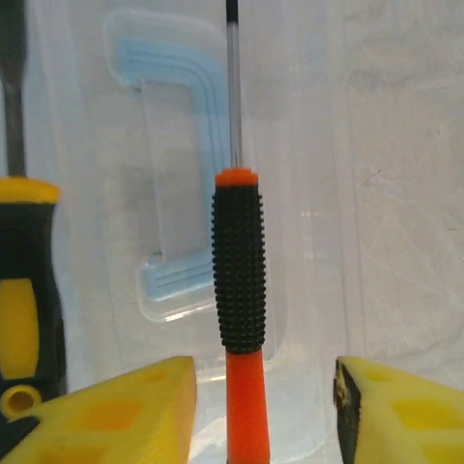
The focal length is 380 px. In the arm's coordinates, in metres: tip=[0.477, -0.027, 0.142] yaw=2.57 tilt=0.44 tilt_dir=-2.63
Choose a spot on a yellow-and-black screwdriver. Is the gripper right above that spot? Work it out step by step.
Yellow-and-black screwdriver: at (14, 289)
Where the gripper would land: (263, 373)
Offset right in the image: about -0.056 m
Offset up in the image: about 0.024 m
Image right, in the arm's axes = (cos(yaw), sin(yaw)) = (cos(2.57), sin(2.57)) = (-0.841, 0.541)
Image up, in the arm's axes = (-sin(yaw), cos(yaw)) = (-0.541, -0.841)
Move = offset right * image right + offset up * image up = -0.056 * (-0.841, 0.541) + 0.024 * (-0.541, -0.841) = (0.034, -0.050) m
New position = tip + move = (0.477, -0.027) + (0.034, -0.050) = (0.511, -0.077) m
Length of the move = sqrt(0.034^2 + (-0.050)^2) = 0.060 m
Lined up (within 0.02 m)? 0.060 >= 0.02, so no
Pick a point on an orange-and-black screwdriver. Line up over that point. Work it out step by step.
Orange-and-black screwdriver: at (240, 280)
Where the gripper would land: (263, 373)
Offset right in the image: about -0.004 m
Offset up in the image: about 0.023 m
Image right, in the arm's axes = (cos(yaw), sin(yaw)) = (cos(2.57), sin(2.57)) = (-0.841, 0.541)
Image up, in the arm's axes = (-sin(yaw), cos(yaw)) = (-0.541, -0.841)
Move = offset right * image right + offset up * image up = -0.004 * (-0.841, 0.541) + 0.023 * (-0.541, -0.841) = (-0.009, -0.022) m
New position = tip + move = (0.477, -0.027) + (-0.009, -0.022) = (0.468, -0.049) m
Length of the move = sqrt((-0.009)^2 + (-0.022)^2) = 0.024 m
Lined up before the move (within 0.02 m)? 0.024 >= 0.02, so no
